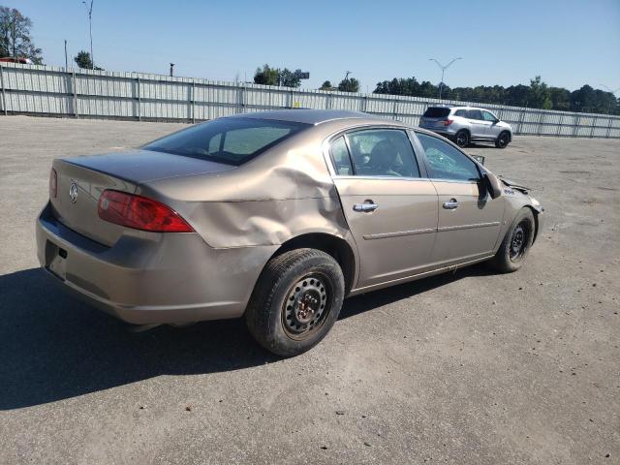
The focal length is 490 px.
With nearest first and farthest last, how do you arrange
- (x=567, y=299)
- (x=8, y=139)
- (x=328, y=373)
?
1. (x=328, y=373)
2. (x=567, y=299)
3. (x=8, y=139)

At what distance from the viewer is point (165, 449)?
2.35 m

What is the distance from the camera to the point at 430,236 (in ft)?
13.3

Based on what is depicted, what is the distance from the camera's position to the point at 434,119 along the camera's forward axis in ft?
68.4

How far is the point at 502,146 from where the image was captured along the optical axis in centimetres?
2358

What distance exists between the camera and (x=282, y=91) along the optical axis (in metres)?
30.7

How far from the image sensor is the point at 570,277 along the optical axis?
546 cm

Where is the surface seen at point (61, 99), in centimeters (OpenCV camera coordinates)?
(-1313, -704, 2594)

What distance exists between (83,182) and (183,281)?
0.92 m

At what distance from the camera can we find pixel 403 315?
410cm

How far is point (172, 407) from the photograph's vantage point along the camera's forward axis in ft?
8.75

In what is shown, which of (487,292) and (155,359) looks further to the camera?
(487,292)

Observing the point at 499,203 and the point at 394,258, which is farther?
the point at 499,203

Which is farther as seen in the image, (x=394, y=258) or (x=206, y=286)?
(x=394, y=258)

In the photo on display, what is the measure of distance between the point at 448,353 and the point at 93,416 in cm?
233

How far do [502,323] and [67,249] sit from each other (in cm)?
335

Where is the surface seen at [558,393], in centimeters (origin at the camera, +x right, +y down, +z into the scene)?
(158, 102, 312)

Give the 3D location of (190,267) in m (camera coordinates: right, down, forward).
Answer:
(-0.65, 0.19, 2.66)

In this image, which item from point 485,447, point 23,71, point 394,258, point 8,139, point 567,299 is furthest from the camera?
point 23,71

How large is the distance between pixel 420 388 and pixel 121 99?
27782 millimetres

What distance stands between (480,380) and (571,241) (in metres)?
4.73

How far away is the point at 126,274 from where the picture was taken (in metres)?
2.57

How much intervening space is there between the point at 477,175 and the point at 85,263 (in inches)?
138
